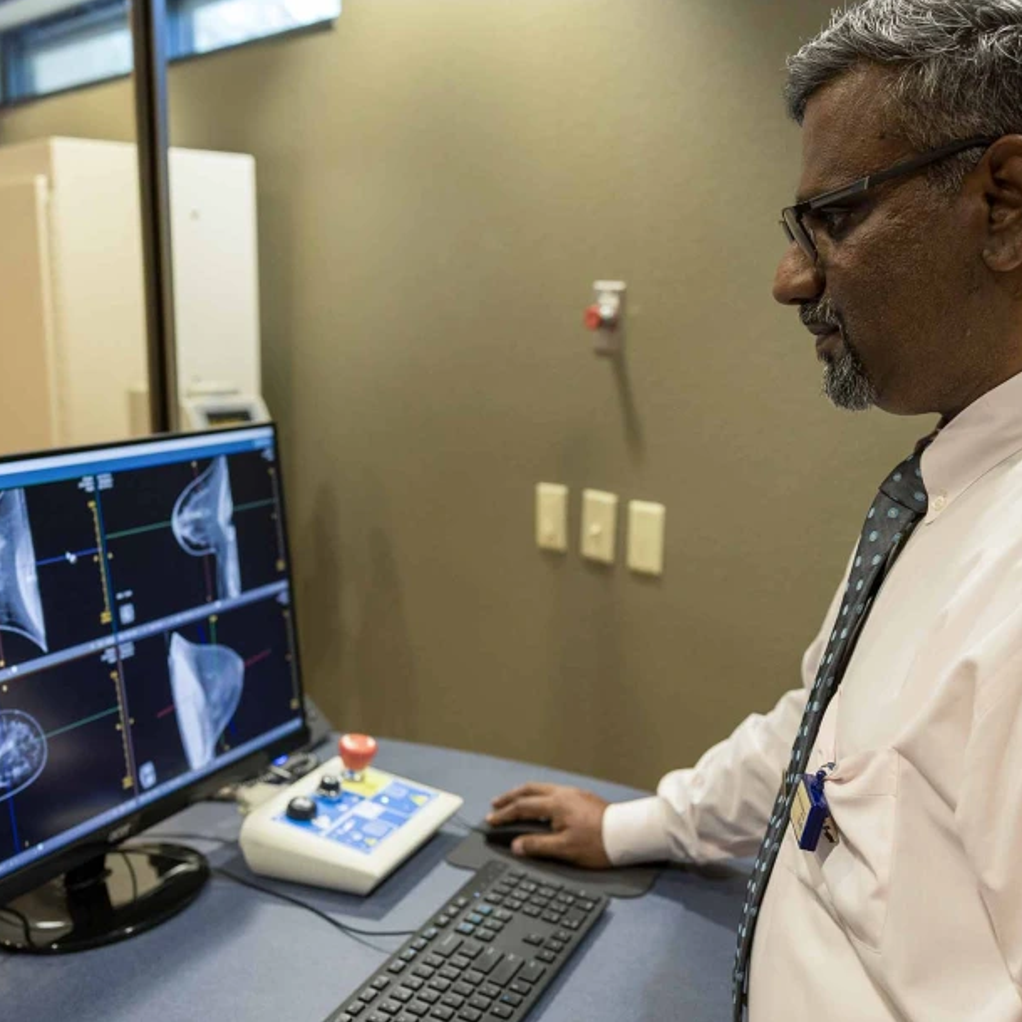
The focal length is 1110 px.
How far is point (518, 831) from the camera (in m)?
1.338
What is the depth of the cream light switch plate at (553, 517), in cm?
222.3
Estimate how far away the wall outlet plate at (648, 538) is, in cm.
206.2
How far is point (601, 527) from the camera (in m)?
2.143
